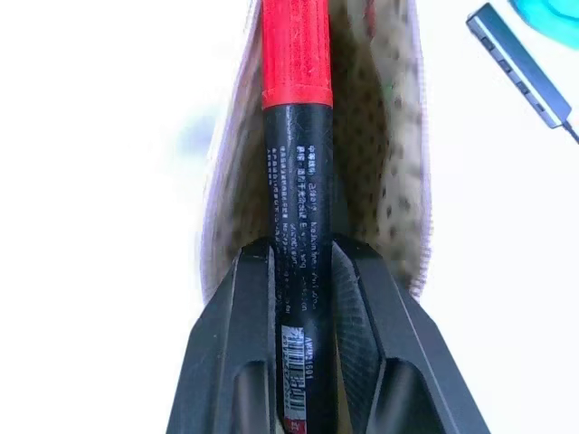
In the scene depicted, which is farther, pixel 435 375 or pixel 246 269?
pixel 246 269

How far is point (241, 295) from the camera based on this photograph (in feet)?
0.218

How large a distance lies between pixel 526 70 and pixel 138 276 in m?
0.317

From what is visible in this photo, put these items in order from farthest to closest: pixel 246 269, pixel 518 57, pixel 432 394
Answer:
1. pixel 518 57
2. pixel 246 269
3. pixel 432 394

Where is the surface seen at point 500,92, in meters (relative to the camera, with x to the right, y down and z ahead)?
(0.171, -0.099, 0.281)

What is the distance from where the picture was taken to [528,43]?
0.995ft

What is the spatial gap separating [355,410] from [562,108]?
0.326 meters

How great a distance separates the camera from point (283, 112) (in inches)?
3.33

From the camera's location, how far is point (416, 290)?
98 millimetres

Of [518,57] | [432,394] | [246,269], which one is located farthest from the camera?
[518,57]

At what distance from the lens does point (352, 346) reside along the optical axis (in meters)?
0.070

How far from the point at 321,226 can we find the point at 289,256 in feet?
0.035

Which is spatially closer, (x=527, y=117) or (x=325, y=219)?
(x=325, y=219)

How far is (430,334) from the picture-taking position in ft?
0.201

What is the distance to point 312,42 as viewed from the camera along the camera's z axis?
8.4 cm

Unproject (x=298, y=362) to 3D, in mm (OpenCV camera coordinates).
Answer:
(3, 36, 89)

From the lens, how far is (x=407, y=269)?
98 mm

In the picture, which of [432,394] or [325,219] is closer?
[432,394]

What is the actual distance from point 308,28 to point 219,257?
6.3 cm

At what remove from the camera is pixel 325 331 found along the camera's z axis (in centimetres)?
8.9

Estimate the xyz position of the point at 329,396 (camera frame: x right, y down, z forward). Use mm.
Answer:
(11, 46, 91)

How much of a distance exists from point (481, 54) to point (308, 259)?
28.4cm

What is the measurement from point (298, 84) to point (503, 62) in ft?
0.910
